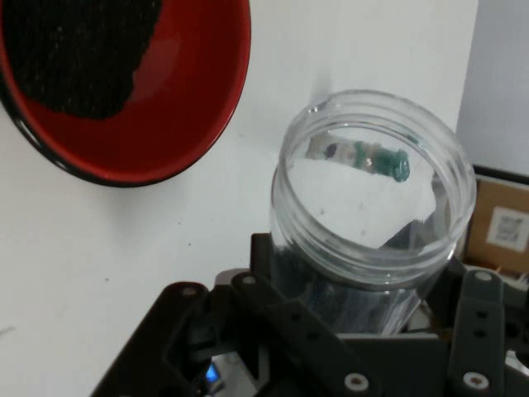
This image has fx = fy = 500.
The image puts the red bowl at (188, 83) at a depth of 312 mm.
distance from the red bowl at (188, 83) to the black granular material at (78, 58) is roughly 67 mm
